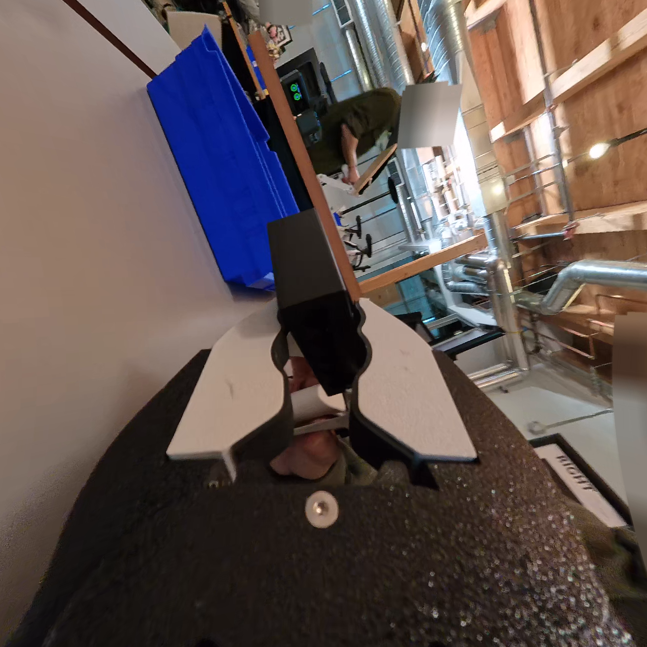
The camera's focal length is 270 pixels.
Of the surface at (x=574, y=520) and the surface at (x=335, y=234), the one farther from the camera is the surface at (x=335, y=234).
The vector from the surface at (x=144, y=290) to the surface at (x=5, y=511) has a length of 14.8 cm.
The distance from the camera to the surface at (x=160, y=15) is 268.0 cm.
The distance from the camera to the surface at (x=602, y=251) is 293.9 cm.
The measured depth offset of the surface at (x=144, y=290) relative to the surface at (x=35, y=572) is 10.8 cm.
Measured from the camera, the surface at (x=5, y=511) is 10.3 cm away.
